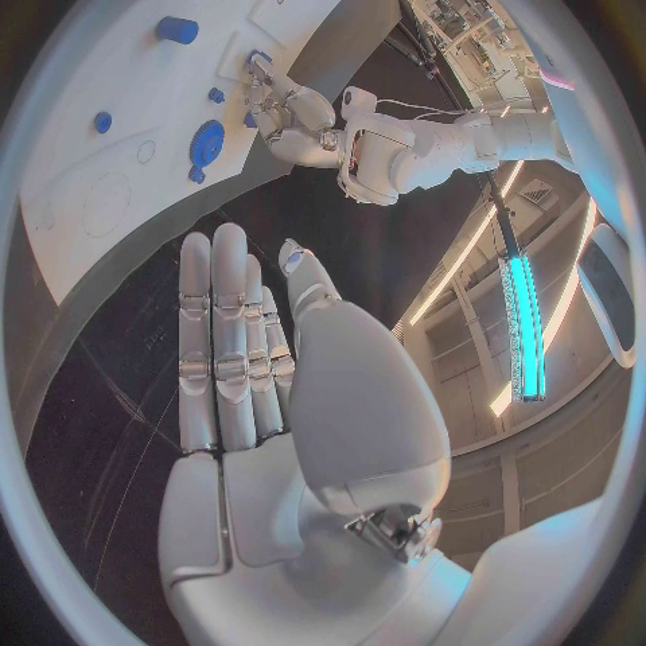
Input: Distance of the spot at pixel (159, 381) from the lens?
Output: 0.543 m or so.
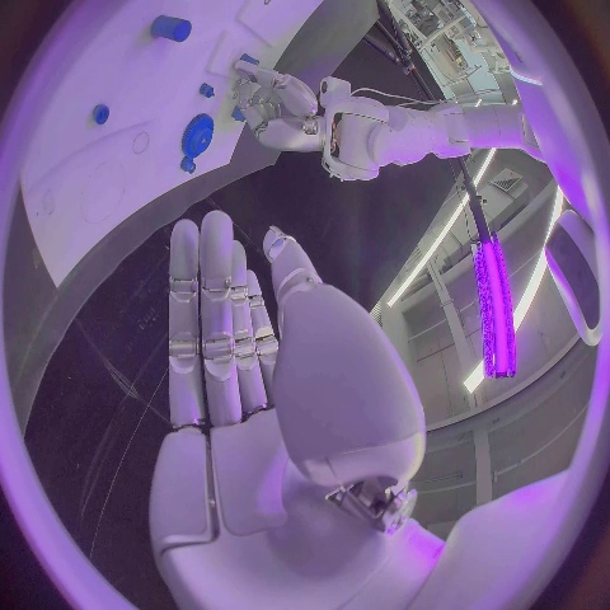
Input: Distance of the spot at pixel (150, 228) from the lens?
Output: 0.232 m or so.
